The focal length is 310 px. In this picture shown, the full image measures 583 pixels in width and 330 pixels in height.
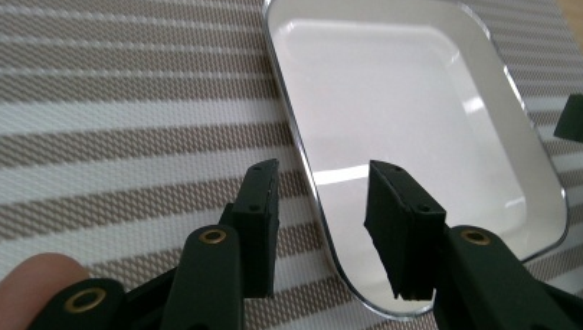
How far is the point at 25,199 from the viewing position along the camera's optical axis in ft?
0.32

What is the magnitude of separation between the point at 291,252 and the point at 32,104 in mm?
104

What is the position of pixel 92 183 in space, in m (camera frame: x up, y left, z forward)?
(-0.006, 0.067, 0.105)

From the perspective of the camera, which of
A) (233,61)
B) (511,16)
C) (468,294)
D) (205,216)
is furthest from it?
(511,16)

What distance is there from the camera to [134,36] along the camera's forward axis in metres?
0.13

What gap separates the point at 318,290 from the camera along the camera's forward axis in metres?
0.12

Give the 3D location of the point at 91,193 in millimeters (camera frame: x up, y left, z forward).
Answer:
(-10, 66, 104)

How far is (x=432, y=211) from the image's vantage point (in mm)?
70

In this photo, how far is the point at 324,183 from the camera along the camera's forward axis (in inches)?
5.40

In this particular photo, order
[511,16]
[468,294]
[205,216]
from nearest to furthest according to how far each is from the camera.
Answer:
1. [468,294]
2. [205,216]
3. [511,16]

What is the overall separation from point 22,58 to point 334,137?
12.2 centimetres

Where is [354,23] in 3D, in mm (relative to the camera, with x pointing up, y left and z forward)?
(80, -36, 176)

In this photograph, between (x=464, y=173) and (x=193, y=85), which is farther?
(x=464, y=173)

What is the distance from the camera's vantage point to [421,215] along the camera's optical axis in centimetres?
7.0

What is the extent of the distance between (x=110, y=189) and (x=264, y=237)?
6.6 cm

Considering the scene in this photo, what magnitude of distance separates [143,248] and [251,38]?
10.2 centimetres

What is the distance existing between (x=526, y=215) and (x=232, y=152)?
17.3 centimetres

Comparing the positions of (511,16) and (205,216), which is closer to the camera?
(205,216)

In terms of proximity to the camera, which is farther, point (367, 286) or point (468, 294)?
point (367, 286)

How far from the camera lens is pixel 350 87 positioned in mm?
160

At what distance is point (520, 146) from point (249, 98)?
0.17 metres

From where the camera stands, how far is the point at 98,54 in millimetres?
119

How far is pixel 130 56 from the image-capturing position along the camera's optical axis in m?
0.12
